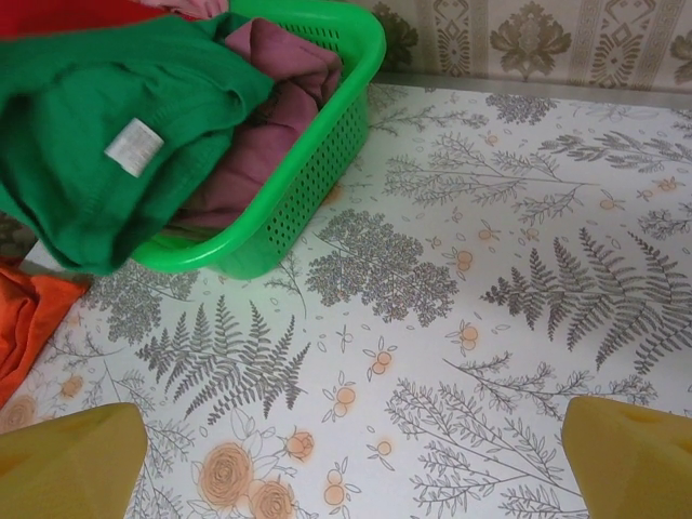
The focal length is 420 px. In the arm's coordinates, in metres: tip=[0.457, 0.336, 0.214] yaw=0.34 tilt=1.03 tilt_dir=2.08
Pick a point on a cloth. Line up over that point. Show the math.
Cloth: at (119, 118)
Where the gripper would land: (443, 484)
Error right in the picture ≈ -0.157 m
Error up in the picture ≈ 0.197 m
Picture right, in the arm's axes = (cos(yaw), sin(yaw)) = (cos(0.34), sin(0.34)) = (0.943, 0.333)
Picture up, in the arm's axes = (-sin(yaw), cos(yaw)) = (-0.333, 0.943)
Move = error right × picture right + error up × picture up = -0.157 × (0.943, 0.333) + 0.197 × (-0.333, 0.943) = (-0.214, 0.133) m
Goal = tip + move = (0.457, 0.336) + (-0.214, 0.133) = (0.243, 0.469) m
Length of the move = √((-0.214)² + 0.133²) = 0.252 m
Lined up before moving (within 0.02 m)? 0.252 ≥ 0.02, so no
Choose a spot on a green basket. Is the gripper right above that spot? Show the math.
Green basket: at (351, 40)
Where the gripper would land: (443, 484)
Error right in the picture ≈ -0.022 m
Error up in the picture ≈ 0.321 m
Picture right, in the arm's axes = (cos(yaw), sin(yaw)) = (cos(0.34), sin(0.34)) = (0.943, 0.333)
Picture up, in the arm's axes = (-sin(yaw), cos(yaw)) = (-0.333, 0.943)
Move = error right × picture right + error up × picture up = -0.022 × (0.943, 0.333) + 0.321 × (-0.333, 0.943) = (-0.128, 0.295) m
Goal = tip + move = (0.457, 0.336) + (-0.128, 0.295) = (0.329, 0.631) m
Length of the move = √((-0.128)² + 0.295²) = 0.322 m
Lined up (within 0.02 m)? 0.322 ≥ 0.02, so no
